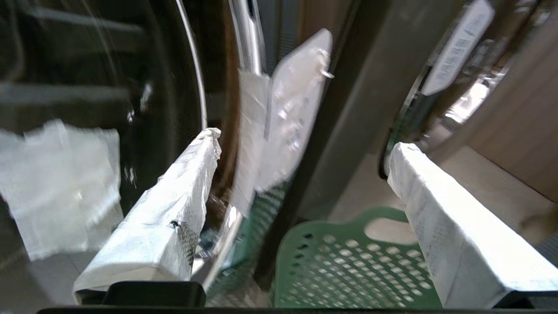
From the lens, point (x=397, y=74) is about 27.8 centimeters away.
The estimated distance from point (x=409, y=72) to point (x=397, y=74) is 1.3 centimeters.
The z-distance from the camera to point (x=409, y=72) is 27.9 centimeters.
